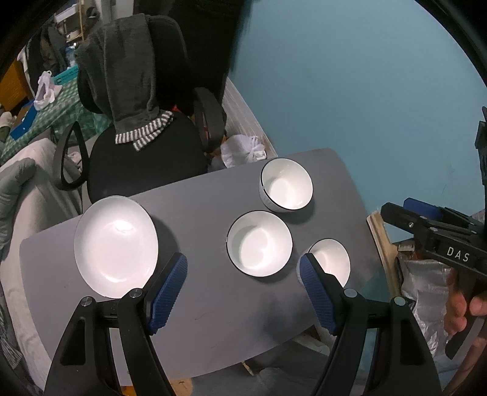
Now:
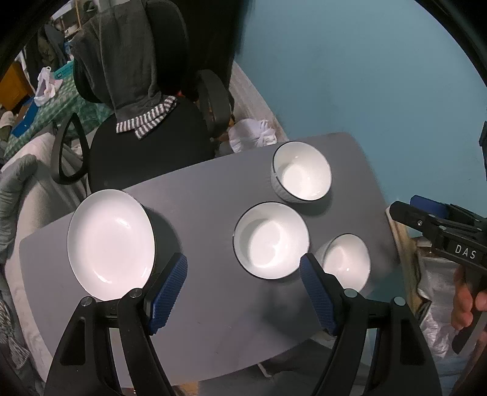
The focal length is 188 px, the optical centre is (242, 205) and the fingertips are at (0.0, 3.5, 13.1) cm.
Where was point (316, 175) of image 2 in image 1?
[299, 187]
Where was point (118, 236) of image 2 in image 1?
[124, 239]
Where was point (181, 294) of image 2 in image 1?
[181, 293]
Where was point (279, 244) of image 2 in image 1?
[267, 248]
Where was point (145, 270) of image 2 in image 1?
[148, 270]
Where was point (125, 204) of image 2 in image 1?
[131, 209]
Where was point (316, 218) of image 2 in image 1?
[299, 226]
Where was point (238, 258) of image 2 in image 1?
[232, 260]
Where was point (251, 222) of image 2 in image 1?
[241, 229]
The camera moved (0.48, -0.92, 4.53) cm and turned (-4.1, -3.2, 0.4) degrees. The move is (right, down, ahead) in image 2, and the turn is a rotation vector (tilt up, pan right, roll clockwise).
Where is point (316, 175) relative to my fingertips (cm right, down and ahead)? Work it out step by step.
In image 1: (299, 187)
Lens distortion: small
With the camera's turn undone = (299, 187) rotated by (4.1, 3.2, -0.4) degrees = (311, 172)
Shift in x = 311 - 316 = -5 px, too small to triangulate
Estimated depth ≈ 33.3 cm
Right of the camera ≈ 14.0 cm
Down from the camera ≈ -5.7 cm
From the fingertips = (right, down, depth) - fingertips = (14.0, -5.7, 33.3) - (0.0, 3.5, 13.1) = (14.0, -9.2, 20.2) cm
Would closing now pinch that exact spot? no
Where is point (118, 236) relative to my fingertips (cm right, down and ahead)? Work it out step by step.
In image 1: (124, 239)
Lens distortion: noticeable, but triangulation still works here
With the camera's turn undone = (124, 239) rotated by (4.1, 3.2, -0.4) degrees = (139, 225)
Shift in x = 139 - 118 = 21 px
Pixels from centre = 139 - 242 = -103 px
Depth = (focal length × move right - pixels from centre × move ahead) / shift = (188 × 0.48 - (-103) × 4.53) / 21 = (90.24 - (-466.59)) / 21 = 556.83 / 21 = 26.5 cm
Right of the camera ≈ -21.1 cm
Down from the camera ≈ 5.3 cm
From the fingertips = (right, down, depth) - fingertips = (-21.1, 5.3, 26.5) - (0.0, 3.5, 13.1) = (-21.1, 1.8, 13.4) cm
Would closing now pinch that exact spot? no
